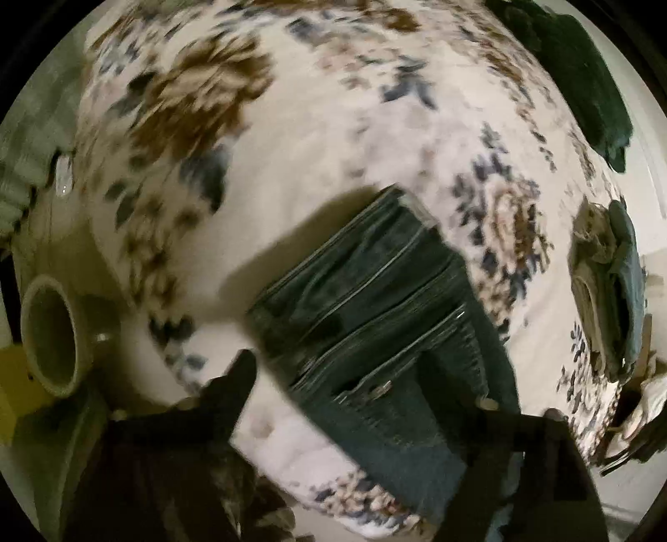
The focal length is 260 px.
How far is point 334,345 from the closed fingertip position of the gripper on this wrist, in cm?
3.4

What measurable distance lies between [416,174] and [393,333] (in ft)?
0.433

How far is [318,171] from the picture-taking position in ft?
0.557

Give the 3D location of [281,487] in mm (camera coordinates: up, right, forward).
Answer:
(-186, -49, 173)

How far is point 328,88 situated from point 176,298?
202 mm

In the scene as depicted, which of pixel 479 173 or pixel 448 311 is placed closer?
pixel 448 311

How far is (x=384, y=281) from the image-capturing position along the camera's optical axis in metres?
0.166

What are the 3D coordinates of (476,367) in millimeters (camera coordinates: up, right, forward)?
(-68, 114, 175)

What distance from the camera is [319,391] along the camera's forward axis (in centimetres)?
16.6

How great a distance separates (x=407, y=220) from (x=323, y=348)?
0.334 feet

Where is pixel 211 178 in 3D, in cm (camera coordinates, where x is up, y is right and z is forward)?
(7.6, -8.9, 15.9)

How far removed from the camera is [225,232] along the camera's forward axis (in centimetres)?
16.2

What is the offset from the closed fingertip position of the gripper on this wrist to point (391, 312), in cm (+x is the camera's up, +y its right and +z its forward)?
(1.5, 3.8, 3.6)

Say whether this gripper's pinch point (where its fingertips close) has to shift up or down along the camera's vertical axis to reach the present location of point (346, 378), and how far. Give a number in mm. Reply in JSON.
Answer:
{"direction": "down", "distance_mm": 31}

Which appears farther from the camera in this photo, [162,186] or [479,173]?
[479,173]

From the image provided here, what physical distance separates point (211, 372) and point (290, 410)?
0.221 ft

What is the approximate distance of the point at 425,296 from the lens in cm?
16.9

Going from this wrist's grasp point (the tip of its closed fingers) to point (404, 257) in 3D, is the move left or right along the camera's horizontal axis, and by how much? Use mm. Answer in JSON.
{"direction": "right", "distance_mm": 47}

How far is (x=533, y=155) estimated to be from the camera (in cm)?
23.5

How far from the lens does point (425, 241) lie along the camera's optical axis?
0.167 metres

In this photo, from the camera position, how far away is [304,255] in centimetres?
17.8

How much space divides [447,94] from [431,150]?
0.085m

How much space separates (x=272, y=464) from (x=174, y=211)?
21.7 cm

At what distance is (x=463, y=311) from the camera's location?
6.77 inches
